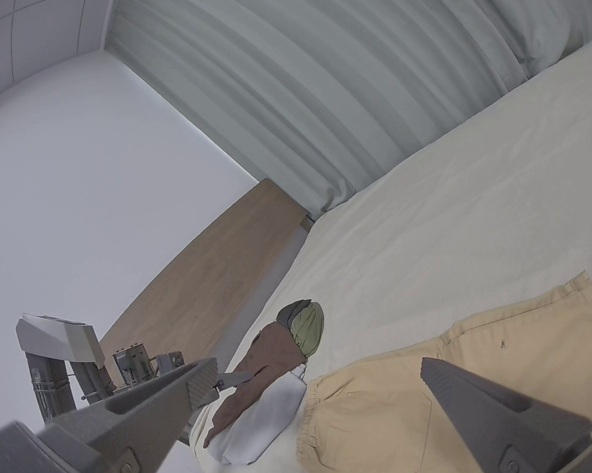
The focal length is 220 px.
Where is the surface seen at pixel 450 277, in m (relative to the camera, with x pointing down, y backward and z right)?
(0.070, -0.328, 0.271)

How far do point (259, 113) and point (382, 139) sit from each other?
739 mm

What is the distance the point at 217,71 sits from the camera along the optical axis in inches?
45.61

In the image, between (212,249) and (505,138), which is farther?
(212,249)

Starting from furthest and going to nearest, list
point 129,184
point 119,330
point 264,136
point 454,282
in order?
point 264,136 → point 129,184 → point 119,330 → point 454,282

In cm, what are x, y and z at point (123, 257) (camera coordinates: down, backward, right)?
(8.8, -89.9, -81.4)

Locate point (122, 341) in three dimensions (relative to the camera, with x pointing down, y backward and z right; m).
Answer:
(0.405, -0.711, -0.713)

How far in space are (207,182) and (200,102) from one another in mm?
564

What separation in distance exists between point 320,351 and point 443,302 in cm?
30.9

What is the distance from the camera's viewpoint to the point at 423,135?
0.940 meters

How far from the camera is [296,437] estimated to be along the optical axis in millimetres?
326

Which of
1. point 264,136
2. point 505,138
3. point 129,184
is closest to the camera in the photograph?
point 505,138

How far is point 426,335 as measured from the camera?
0.291 meters

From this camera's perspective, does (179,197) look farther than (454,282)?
Yes

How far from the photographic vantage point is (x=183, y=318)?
0.884 metres

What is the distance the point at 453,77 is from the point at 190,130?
161.5 cm

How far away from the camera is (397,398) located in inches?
9.18

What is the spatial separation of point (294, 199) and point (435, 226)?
3.613ft

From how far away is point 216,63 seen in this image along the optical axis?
113.4 centimetres

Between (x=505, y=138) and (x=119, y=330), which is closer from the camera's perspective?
(x=505, y=138)

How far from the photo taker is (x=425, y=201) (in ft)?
1.927

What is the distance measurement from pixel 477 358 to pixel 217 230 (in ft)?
3.902

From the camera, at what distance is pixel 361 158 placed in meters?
1.188
